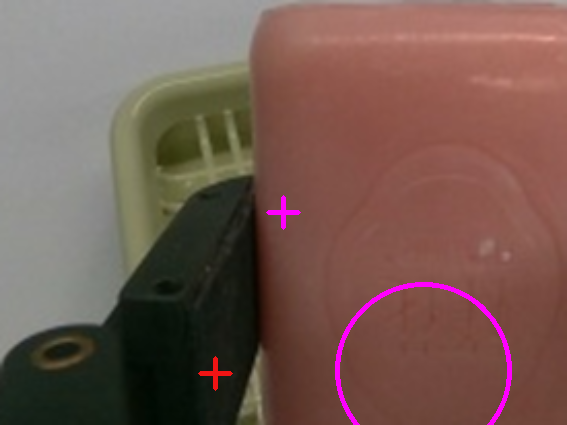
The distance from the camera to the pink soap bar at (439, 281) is 3.3 in.
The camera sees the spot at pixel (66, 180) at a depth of 8.8 in.
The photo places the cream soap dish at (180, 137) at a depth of 8.2 in.
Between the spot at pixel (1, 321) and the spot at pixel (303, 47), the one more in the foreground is the spot at pixel (303, 47).
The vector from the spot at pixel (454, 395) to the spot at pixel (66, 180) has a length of 6.6 in.
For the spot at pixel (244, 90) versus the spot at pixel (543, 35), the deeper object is the spot at pixel (244, 90).
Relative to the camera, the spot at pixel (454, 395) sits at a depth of 3.4 in.
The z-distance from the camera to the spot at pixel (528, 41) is 3.1 in.
